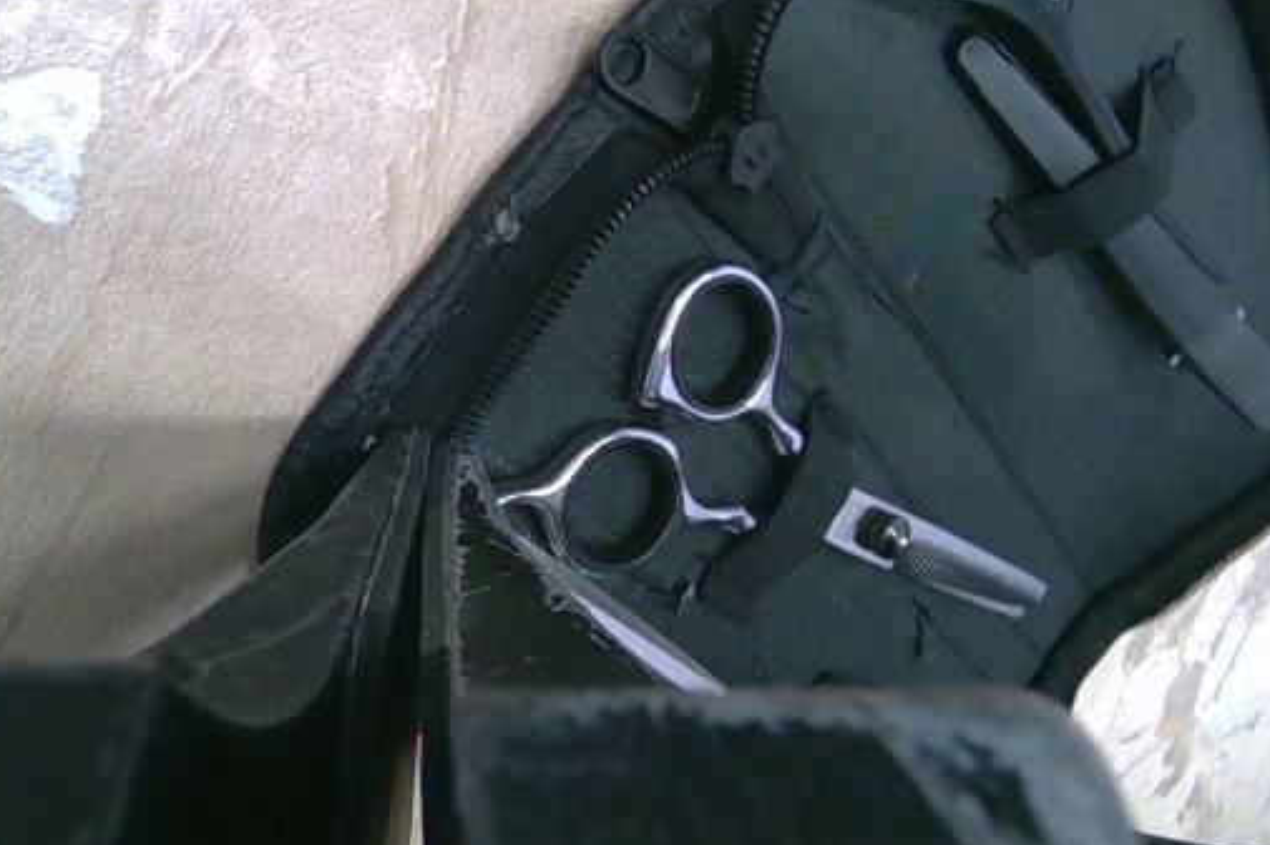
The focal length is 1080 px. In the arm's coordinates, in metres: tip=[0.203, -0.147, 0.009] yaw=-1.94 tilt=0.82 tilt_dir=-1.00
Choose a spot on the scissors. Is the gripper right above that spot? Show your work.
Scissors: at (672, 506)
Spot straight below the gripper: (403, 445)
Error right in the picture ≈ 0.046 m
Error up in the picture ≈ -0.017 m
Picture right, in the arm's axes = (cos(yaw), sin(yaw)) = (cos(-1.94), sin(-1.94)) = (-0.361, -0.933)
Picture up, in the arm's axes = (-sin(yaw), cos(yaw)) = (0.933, -0.361)
Move = error right × picture right + error up × picture up = 0.046 × (-0.361, -0.933) + (-0.017) × (0.933, -0.361) = (-0.032, -0.037) m
Goal = tip + move = (0.203, -0.147) + (-0.032, -0.037) = (0.171, -0.184) m
Distance to move = √((-0.032)² + (-0.037)²) = 0.049 m
Lined up (within 0.02 m)? 0.049 ≥ 0.02, so no
